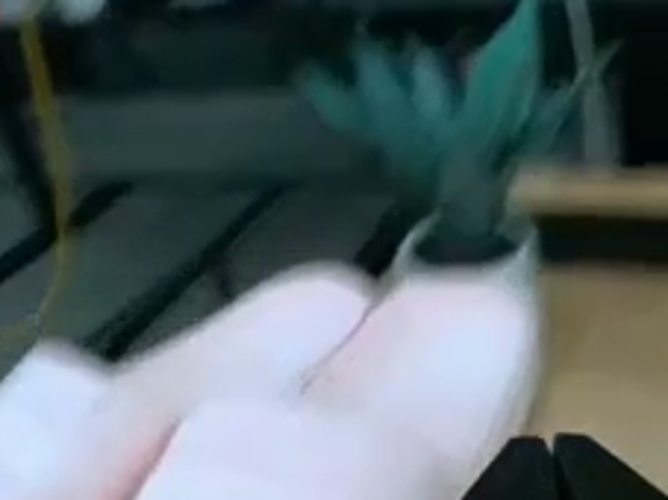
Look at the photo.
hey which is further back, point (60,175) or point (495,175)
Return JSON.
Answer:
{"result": "point (60,175)"}
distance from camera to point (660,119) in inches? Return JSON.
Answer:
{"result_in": 41.7}
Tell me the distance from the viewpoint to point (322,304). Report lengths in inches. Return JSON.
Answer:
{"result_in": 16.6}
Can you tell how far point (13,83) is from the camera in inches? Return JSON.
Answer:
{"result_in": 129.7}
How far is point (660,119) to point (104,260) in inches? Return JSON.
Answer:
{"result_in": 98.2}
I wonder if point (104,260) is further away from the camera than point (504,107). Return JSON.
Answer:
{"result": true}
